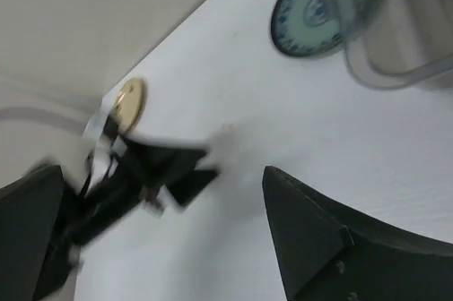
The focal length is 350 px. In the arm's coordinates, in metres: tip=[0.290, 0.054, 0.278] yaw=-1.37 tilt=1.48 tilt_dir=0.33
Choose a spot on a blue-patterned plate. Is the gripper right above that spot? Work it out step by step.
Blue-patterned plate: at (305, 23)
Going straight down, the gripper lands at: (442, 250)
Error right in the image ≈ -0.053 m
Error up in the image ≈ 0.295 m
Image right, in the arm's axes = (cos(yaw), sin(yaw)) = (cos(-1.37), sin(-1.37)) = (0.199, -0.980)
Image up, in the arm's axes = (-sin(yaw), cos(yaw)) = (0.980, 0.199)
Move = error right · image right + error up · image up = -0.053 · (0.199, -0.980) + 0.295 · (0.980, 0.199) = (0.279, 0.111) m
Goal = tip + move = (0.290, 0.054) + (0.279, 0.111) = (0.569, 0.165) m
Distance to move = √(0.279² + 0.111²) = 0.300 m
Lined up (within 0.02 m)? 0.300 ≥ 0.02, so no
